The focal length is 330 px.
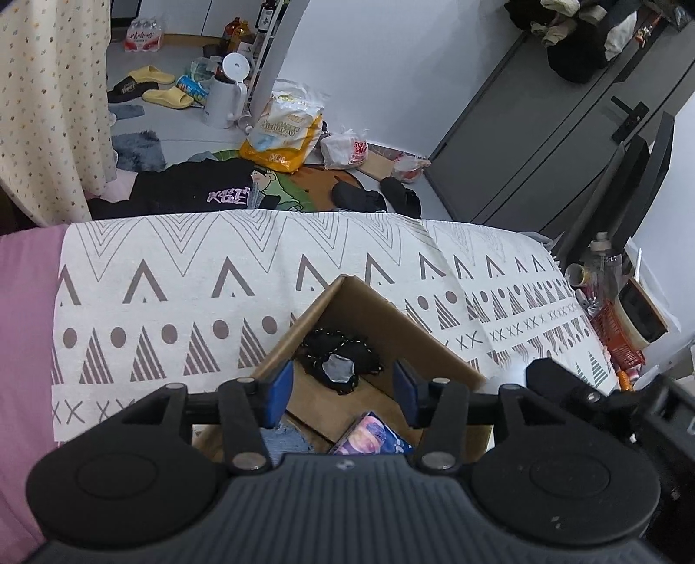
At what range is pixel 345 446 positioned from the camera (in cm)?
21.8

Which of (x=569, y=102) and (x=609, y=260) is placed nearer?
(x=609, y=260)

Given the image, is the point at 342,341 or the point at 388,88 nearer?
the point at 342,341

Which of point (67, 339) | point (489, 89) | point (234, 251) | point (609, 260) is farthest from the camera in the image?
point (489, 89)

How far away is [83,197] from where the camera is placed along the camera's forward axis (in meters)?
0.394

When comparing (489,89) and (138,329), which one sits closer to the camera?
(138,329)

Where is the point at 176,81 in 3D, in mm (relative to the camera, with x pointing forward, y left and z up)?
(1153, 798, 990)

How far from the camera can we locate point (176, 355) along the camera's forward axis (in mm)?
234

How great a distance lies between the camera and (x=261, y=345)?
0.891ft

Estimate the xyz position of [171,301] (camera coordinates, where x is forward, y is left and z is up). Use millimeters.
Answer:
(253, 149, -10)

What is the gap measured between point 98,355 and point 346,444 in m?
0.208

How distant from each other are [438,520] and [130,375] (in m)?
0.248

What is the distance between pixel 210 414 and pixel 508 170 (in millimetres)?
1443

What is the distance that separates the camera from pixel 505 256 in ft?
1.690

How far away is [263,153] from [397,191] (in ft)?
1.854

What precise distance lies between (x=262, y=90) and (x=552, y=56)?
1141 millimetres

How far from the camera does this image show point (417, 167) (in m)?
1.381

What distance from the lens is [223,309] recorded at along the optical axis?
0.896 feet

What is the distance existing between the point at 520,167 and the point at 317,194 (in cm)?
84.8

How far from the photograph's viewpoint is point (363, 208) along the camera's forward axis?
1.131 m

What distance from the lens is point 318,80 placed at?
3.333 ft

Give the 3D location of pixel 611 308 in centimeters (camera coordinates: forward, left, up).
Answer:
(54.0, -60.1, -4.2)

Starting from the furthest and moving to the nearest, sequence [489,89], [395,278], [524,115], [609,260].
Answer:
[489,89] > [524,115] > [609,260] > [395,278]
